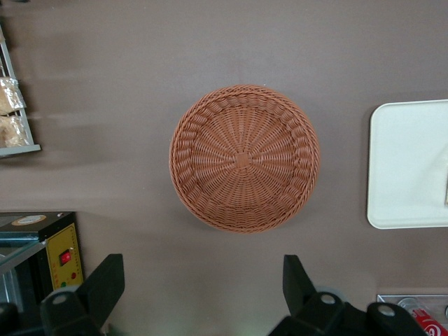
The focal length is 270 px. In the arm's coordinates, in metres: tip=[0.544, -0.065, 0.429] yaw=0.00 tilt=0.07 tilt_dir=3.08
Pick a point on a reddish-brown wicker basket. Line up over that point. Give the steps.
Reddish-brown wicker basket: at (245, 161)
Where the gripper would land: (233, 164)
Offset right in the picture ≈ 0.024 m
Offset up in the picture ≈ 0.007 m
Picture right, in the arm's axes = (cos(yaw), sin(yaw)) = (cos(0.00), sin(0.00)) = (1.000, 0.000)
Picture up, in the arm's axes = (-sin(yaw), cos(yaw)) = (0.000, 1.000)
Move = offset right × picture right + offset up × picture up = 0.024 × (1.000, 0.000) + 0.007 × (0.000, 1.000) = (0.024, 0.007) m
Goal = tip + move = (0.544, -0.065) + (0.024, 0.007) = (0.568, -0.058) m
Distance to move = √(0.024² + 0.007²) = 0.025 m
Lined up before the move (within 0.02 m)? 0.025 ≥ 0.02, so no
